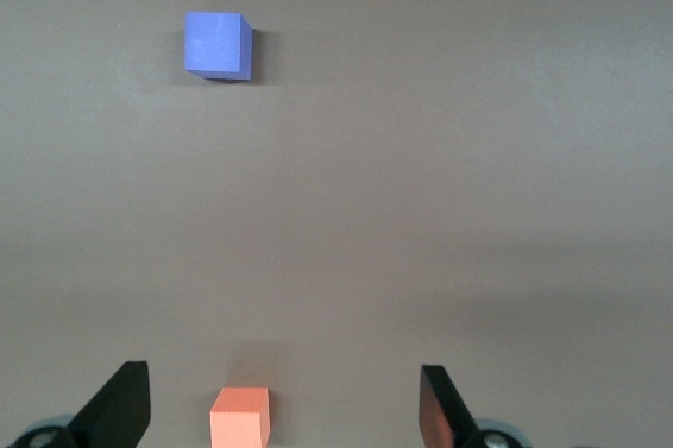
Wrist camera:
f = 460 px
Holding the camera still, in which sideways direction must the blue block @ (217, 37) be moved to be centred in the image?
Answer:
right
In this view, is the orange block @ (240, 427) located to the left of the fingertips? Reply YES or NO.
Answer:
YES
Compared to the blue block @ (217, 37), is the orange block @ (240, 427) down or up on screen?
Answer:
down
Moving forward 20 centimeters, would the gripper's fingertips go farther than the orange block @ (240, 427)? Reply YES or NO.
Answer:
NO
